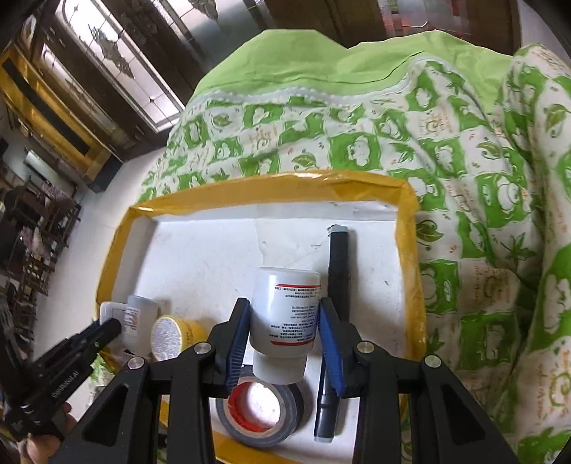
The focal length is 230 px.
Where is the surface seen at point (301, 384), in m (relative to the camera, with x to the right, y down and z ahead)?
(0.011, 0.102, 0.128)

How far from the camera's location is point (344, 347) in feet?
0.251

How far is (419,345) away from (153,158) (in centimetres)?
209.3

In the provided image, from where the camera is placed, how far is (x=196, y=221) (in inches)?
9.10

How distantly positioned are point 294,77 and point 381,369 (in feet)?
0.990

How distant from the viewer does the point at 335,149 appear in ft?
0.615

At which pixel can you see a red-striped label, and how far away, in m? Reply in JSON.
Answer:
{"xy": [285, 310], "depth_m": 0.100}

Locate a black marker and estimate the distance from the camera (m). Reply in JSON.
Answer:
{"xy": [337, 277], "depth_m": 0.141}

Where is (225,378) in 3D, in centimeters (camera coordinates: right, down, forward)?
(-2.0, 4.9, 6.4)

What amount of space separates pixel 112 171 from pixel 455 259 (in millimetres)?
2925

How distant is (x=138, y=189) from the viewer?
1.496 metres

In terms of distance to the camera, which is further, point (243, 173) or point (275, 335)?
point (243, 173)

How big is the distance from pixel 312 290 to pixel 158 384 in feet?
0.259

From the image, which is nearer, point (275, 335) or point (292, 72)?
point (275, 335)

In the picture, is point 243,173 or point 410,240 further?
point 243,173

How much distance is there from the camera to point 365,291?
0.461 feet

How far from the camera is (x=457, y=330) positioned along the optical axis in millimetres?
106

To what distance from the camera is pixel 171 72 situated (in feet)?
3.190

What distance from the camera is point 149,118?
1400 mm

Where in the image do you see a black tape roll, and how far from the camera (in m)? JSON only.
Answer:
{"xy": [259, 407], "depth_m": 0.127}
